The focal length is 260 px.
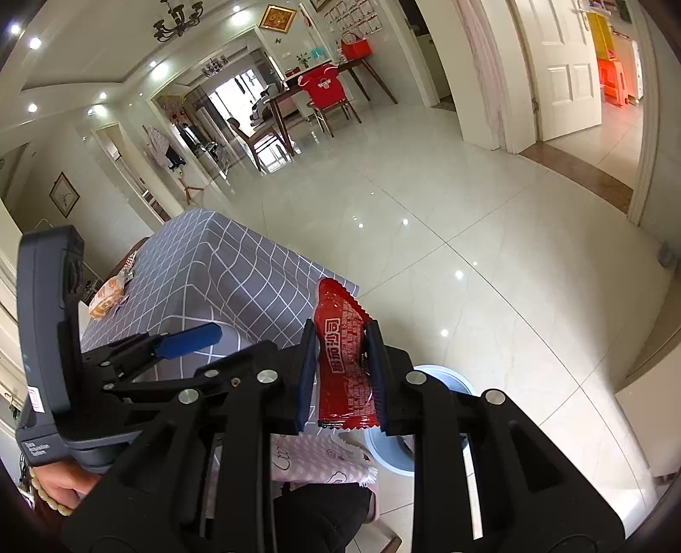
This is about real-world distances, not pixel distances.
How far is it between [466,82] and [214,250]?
4.889 ft

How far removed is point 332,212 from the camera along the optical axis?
1.582 m

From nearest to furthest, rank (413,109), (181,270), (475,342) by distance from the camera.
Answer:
1. (181,270)
2. (475,342)
3. (413,109)

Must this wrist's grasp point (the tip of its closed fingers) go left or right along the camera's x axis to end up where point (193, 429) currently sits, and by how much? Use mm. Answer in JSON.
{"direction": "left", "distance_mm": 42}

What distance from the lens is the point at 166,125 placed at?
300.7 cm

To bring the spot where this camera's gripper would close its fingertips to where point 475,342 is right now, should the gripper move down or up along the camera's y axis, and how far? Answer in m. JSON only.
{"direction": "down", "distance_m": 0.188}

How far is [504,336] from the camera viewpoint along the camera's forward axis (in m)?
0.682

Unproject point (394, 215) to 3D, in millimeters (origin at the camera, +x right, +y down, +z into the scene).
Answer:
(271, -282, 1305)

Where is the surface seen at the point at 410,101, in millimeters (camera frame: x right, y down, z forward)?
(727, -1794, 2285)

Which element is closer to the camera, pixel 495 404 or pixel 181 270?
pixel 495 404

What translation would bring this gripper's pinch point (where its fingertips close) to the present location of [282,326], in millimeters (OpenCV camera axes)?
(-101, 59, 306)

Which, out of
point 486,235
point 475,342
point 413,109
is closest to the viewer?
point 475,342

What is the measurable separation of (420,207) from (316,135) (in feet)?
8.045

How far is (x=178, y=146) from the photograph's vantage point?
3.263 meters

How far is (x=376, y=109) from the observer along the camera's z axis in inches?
114.93

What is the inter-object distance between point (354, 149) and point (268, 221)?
1.013 m

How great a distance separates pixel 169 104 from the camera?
310.1 cm

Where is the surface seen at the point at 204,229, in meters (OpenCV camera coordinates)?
(-0.200, -0.061, 0.342)

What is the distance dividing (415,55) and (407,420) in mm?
2758

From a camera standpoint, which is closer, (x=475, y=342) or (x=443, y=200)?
(x=475, y=342)

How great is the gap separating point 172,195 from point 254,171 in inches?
61.13

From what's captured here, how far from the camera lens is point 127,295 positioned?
1.121 ft

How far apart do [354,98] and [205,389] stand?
12.909ft

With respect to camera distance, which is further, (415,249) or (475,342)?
(415,249)

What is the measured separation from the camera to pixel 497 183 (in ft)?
3.779

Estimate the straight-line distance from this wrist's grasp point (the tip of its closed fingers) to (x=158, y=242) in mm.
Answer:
503

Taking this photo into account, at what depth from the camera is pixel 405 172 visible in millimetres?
1553
